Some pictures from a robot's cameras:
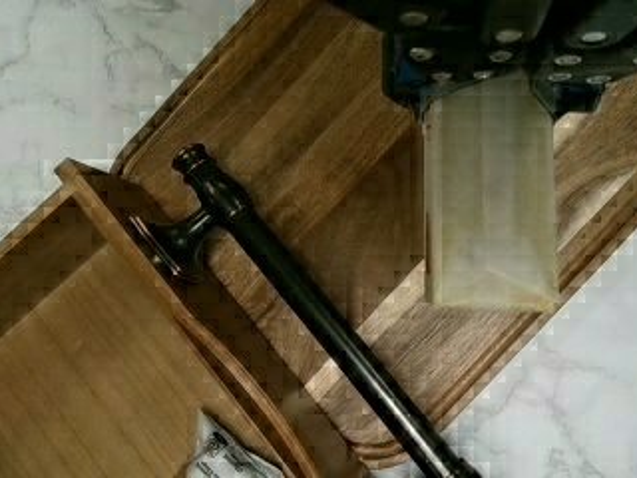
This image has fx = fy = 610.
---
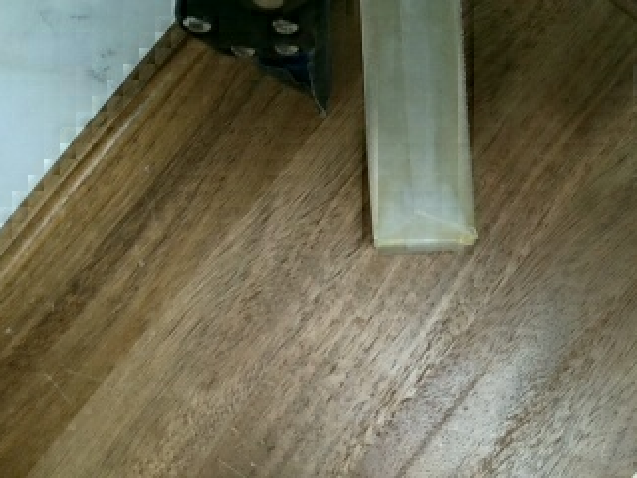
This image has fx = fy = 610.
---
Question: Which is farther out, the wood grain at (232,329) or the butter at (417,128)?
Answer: The wood grain.

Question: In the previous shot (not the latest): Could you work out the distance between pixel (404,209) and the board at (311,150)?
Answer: 3.3 inches.

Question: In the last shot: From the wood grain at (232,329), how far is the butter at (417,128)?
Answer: 3.8 inches.

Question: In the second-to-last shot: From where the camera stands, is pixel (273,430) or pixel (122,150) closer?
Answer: Pixel (273,430).

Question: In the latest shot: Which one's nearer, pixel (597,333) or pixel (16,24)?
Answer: Pixel (597,333).

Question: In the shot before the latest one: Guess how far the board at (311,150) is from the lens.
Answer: 18.0 inches.

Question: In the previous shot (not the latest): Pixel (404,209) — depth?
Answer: 17.3 inches.

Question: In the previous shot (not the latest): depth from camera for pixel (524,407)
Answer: 17.0 inches.

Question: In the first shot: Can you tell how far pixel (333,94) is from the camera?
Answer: 18.0 inches.

